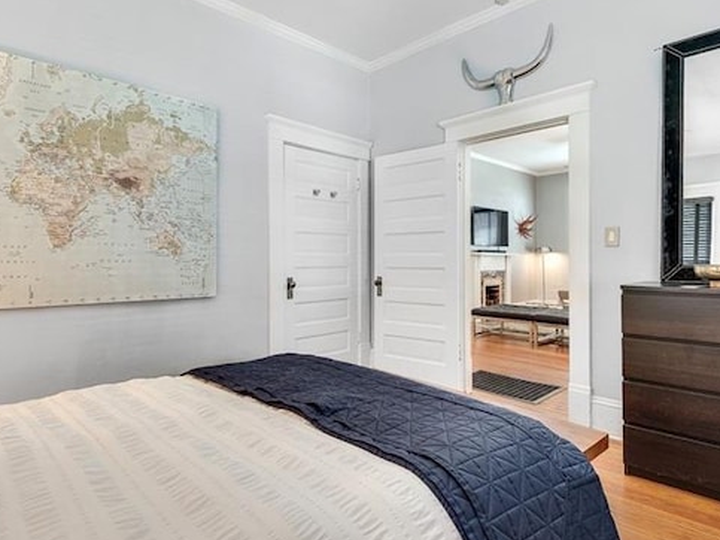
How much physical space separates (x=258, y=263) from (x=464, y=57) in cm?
219

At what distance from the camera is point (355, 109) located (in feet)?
13.1

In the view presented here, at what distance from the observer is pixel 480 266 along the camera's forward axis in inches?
273

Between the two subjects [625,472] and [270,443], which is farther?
[625,472]

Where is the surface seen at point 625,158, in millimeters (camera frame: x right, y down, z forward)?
(1551, -650, 2595)

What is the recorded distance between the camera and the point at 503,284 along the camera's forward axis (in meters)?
7.45

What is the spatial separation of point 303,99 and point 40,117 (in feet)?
5.91

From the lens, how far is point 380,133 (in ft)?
13.2

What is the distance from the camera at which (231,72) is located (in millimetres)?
3153

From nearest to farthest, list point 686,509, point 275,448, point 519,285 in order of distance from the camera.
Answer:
point 275,448, point 686,509, point 519,285

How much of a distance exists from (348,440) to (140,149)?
226 centimetres

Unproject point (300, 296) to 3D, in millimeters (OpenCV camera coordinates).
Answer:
(-465, 202, 3591)

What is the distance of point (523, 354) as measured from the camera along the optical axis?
532 centimetres

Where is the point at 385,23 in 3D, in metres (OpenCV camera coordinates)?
(0.19, -1.85, 3.34)

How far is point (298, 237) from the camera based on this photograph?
3576 mm

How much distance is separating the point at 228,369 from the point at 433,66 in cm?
284

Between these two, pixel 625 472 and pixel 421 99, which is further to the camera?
pixel 421 99

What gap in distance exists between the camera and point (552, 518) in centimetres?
111

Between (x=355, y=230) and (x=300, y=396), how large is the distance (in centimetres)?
256

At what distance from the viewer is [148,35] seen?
276 cm

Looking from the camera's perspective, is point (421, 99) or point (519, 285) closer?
point (421, 99)

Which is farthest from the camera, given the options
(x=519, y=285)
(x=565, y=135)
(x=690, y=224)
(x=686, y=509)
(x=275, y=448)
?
(x=519, y=285)

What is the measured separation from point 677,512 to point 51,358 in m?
3.10
